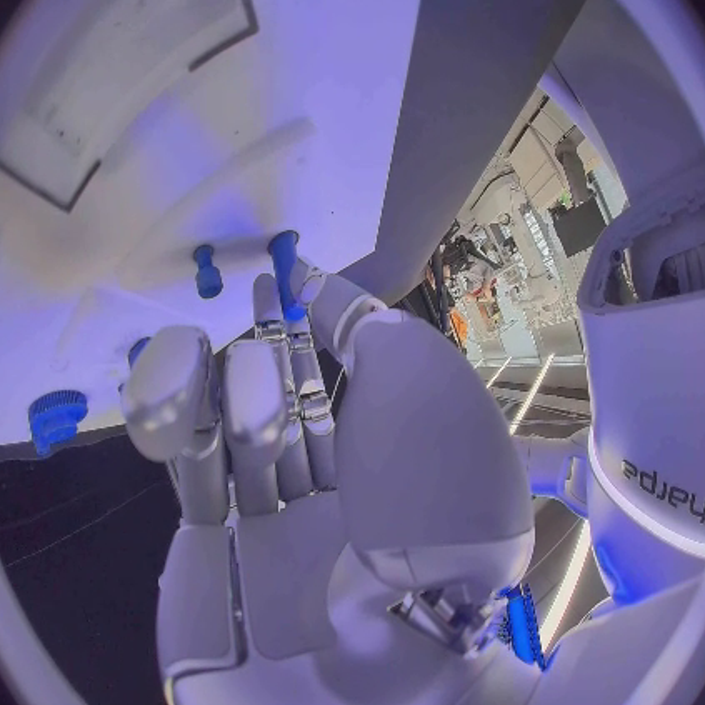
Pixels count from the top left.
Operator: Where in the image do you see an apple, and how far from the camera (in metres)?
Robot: I can't see the apple here.
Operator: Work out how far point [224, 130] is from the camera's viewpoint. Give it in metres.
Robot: Roughly 0.059 meters from the viewpoint.
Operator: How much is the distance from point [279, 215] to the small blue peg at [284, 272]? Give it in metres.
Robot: Estimated: 0.027 meters.
